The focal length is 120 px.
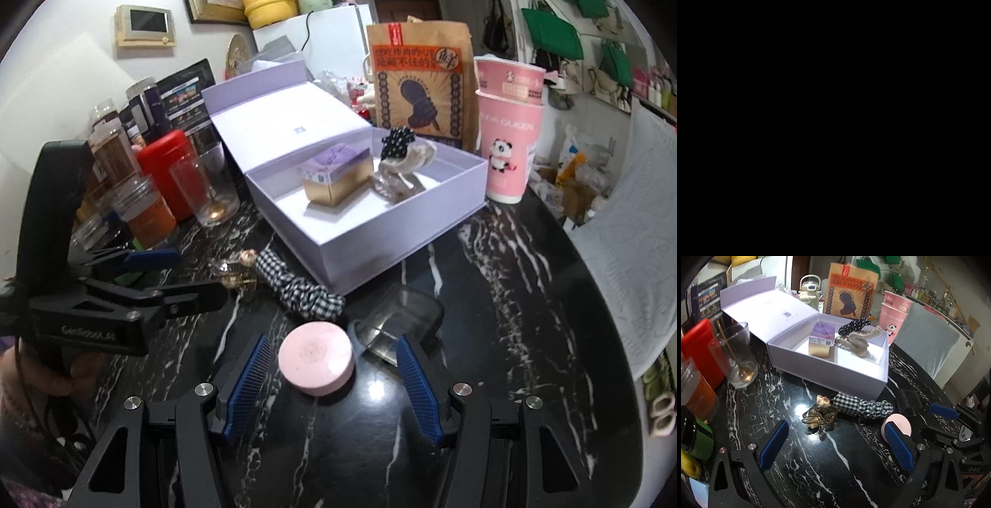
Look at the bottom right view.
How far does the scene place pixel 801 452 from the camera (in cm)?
13.9

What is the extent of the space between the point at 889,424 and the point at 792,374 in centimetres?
19.2

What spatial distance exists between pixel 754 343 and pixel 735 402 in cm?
20.7

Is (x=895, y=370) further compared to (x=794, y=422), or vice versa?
(x=895, y=370)

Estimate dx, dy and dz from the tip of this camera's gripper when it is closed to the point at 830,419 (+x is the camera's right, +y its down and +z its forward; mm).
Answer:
(-6, 10, 28)

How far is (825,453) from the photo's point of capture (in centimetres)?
14.4

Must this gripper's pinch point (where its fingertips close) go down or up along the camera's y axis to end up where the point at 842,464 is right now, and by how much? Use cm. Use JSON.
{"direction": "down", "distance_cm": 6.9}

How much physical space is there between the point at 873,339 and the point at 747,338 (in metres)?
0.324

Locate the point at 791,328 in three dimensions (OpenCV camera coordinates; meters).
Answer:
(-0.102, -0.137, 0.238)

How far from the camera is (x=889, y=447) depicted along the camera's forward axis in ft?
0.509

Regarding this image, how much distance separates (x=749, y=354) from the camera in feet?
0.553

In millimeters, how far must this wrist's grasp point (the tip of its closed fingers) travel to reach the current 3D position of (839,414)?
54

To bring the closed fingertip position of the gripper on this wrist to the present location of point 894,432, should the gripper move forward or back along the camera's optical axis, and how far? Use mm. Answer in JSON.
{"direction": "back", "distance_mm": 43}

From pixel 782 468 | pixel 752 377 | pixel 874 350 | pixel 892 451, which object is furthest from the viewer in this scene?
pixel 874 350

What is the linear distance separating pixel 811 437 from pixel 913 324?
3.099 feet

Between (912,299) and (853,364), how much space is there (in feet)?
5.558

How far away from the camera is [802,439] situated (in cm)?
15.1

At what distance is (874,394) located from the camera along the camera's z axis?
0.602 feet

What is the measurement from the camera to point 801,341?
0.974ft

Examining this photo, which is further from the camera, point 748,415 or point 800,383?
point 800,383

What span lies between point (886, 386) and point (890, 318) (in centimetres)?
20.4

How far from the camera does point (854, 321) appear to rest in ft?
0.791

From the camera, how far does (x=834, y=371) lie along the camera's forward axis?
0.179m

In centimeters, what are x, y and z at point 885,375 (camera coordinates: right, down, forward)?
(7.8, -1.8, 17.5)

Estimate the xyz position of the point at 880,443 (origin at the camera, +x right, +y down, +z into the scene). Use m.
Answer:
(0.069, 0.086, 0.160)

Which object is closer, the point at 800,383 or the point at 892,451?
the point at 892,451

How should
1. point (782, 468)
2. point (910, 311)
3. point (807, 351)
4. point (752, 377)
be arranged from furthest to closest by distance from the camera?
point (910, 311) → point (807, 351) → point (752, 377) → point (782, 468)
